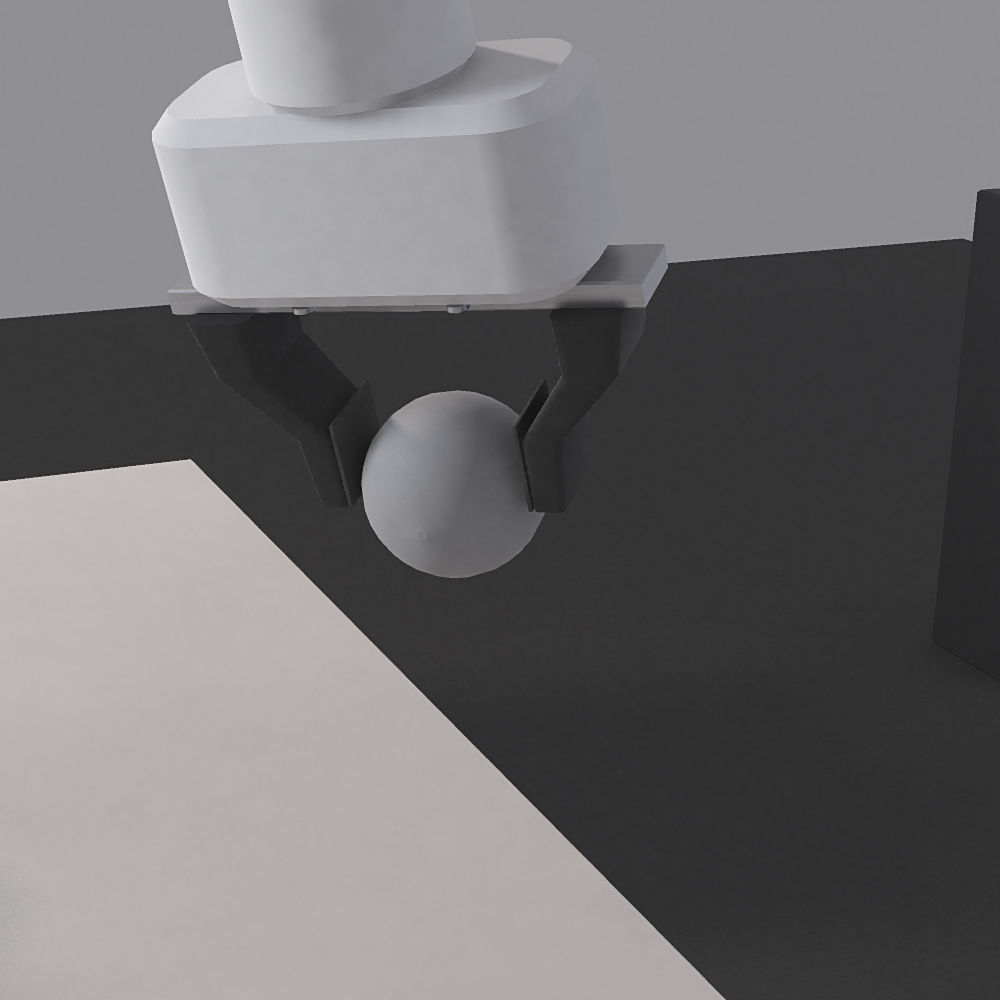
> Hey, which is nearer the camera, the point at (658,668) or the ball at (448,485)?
The ball at (448,485) is in front.
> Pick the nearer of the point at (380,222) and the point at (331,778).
The point at (380,222) sits closer.
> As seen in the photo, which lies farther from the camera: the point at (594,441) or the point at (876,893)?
The point at (594,441) is deeper.
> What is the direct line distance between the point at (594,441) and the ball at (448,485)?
About 373 cm.
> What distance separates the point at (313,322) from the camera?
Somewhere near 506 cm.
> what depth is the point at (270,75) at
It's about 37 cm away.
